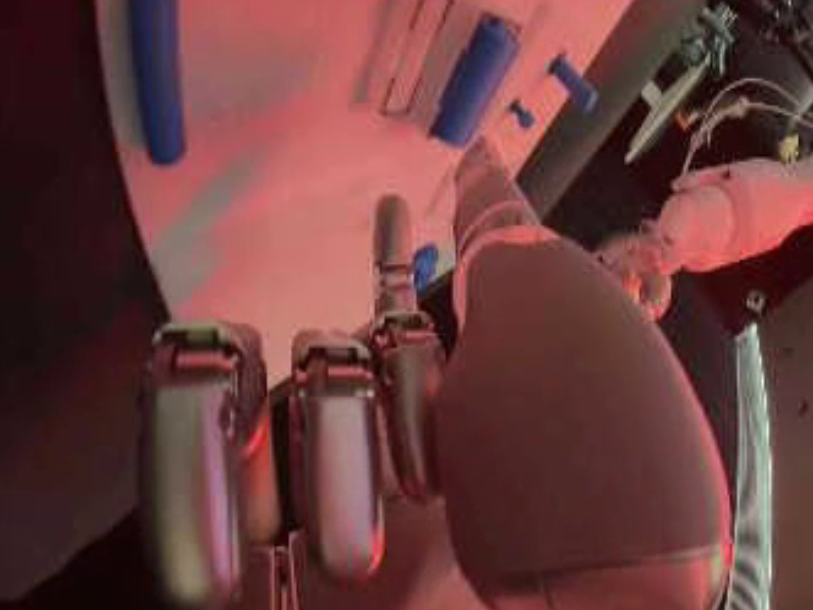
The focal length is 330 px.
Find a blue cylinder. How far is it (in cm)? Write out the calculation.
Location: (483, 64)
Opposite edges: (443, 140), (504, 23)
Apparent size = sqrt((504 - 443)**2 + (140 - 23)**2) = 132 px
True size ~ 6.0 cm
Distance from the camera = focal length * true size / apparent size = 330 * 6.0 / 132 = 15.0 cm
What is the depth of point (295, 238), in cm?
18.5
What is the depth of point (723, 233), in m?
0.372
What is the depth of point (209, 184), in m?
0.114
